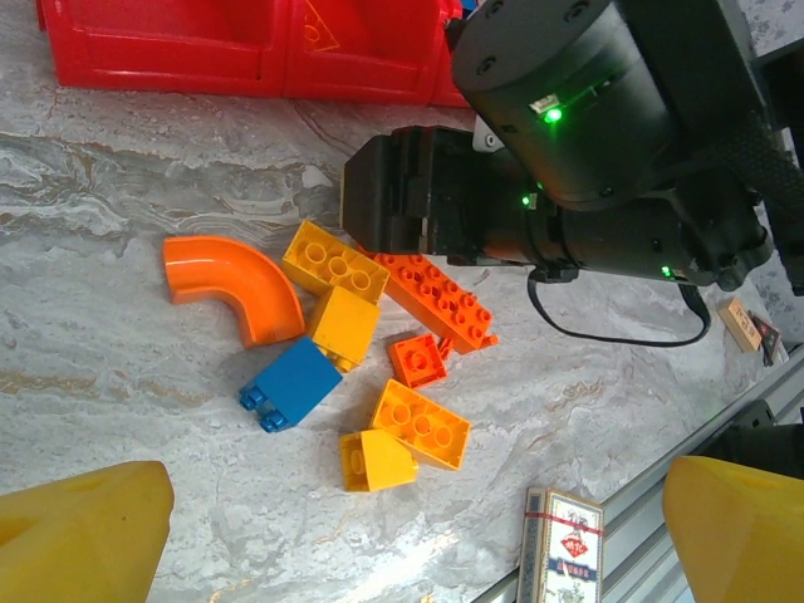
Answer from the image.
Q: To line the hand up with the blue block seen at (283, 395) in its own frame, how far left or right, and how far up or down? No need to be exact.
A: Left 66 millimetres, down 78 millimetres.
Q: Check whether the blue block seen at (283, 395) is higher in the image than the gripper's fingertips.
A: Yes.
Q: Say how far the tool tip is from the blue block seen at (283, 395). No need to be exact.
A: ~170 millimetres.
